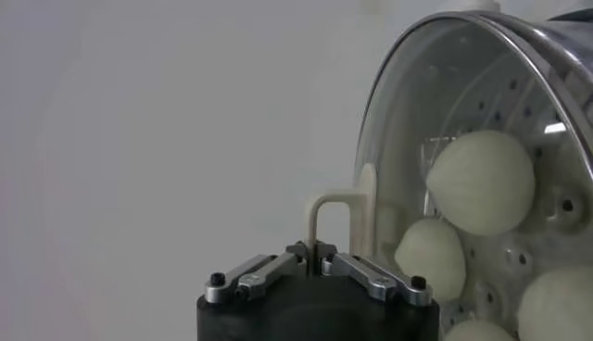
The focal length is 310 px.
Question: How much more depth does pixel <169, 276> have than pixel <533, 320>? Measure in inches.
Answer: Approx. 14.6 inches

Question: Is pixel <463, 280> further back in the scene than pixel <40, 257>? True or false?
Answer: False

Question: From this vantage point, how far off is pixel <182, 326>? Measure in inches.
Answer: Approx. 20.8 inches

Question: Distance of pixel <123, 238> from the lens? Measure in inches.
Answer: Approx. 20.5 inches

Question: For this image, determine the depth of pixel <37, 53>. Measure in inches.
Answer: Approx. 19.6 inches

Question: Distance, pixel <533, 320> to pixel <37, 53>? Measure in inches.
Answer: Approx. 27.7 inches

